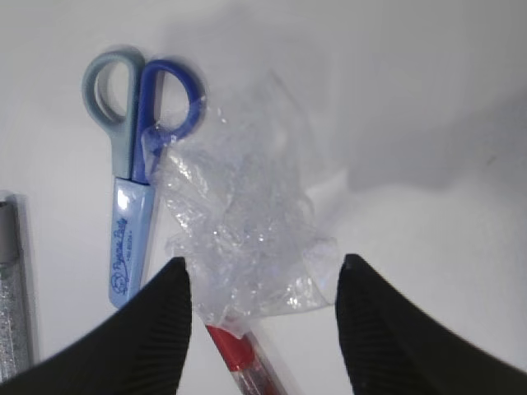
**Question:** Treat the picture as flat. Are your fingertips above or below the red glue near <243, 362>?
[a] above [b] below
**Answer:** a

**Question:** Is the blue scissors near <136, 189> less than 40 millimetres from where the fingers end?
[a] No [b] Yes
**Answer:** a

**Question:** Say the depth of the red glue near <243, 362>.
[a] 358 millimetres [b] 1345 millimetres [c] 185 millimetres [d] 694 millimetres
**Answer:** c

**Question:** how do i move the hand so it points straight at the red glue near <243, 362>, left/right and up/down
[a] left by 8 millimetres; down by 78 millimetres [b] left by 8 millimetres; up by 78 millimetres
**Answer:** a

